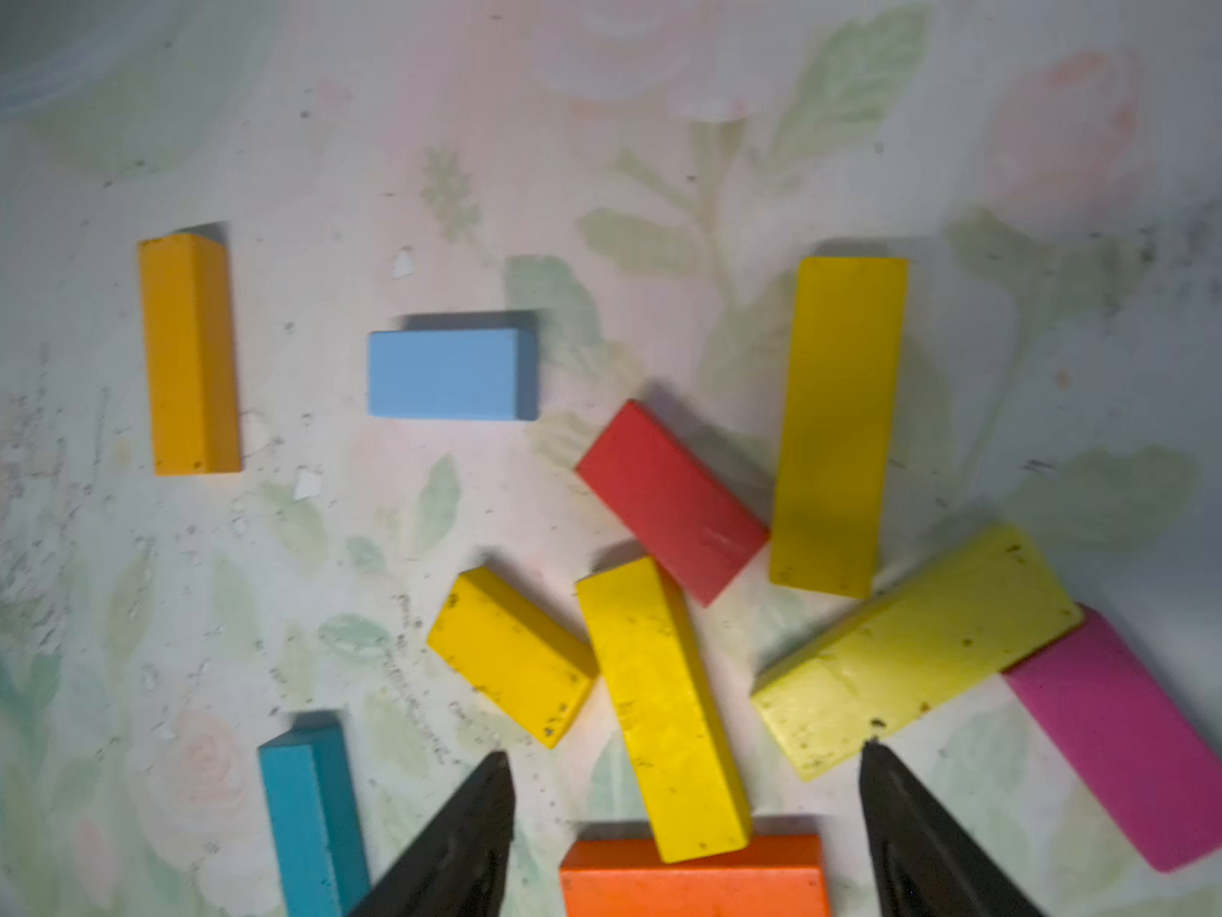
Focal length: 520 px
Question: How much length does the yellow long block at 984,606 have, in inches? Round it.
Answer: 3 inches

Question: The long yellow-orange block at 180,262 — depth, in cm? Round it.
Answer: 21 centimeters

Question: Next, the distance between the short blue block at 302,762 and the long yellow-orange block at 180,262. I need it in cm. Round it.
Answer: 19 centimeters

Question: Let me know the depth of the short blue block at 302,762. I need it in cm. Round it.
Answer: 21 centimeters

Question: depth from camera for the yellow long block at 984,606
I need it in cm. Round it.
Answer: 14 centimeters

